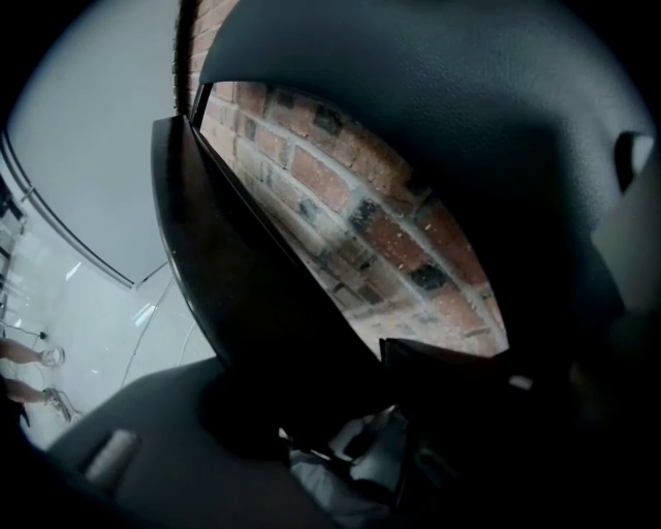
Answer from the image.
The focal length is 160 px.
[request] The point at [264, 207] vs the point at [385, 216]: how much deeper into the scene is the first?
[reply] Approx. 14.9 centimeters.
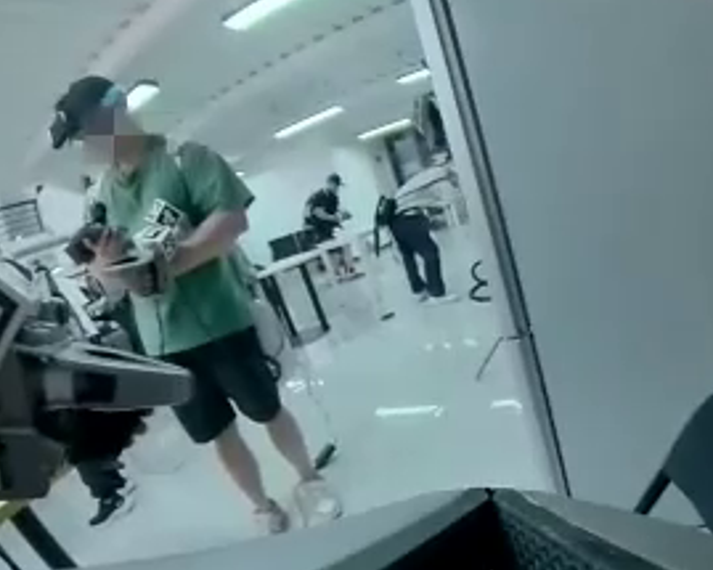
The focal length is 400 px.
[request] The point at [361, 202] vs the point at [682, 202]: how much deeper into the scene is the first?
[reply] Approx. 369.1 centimeters.
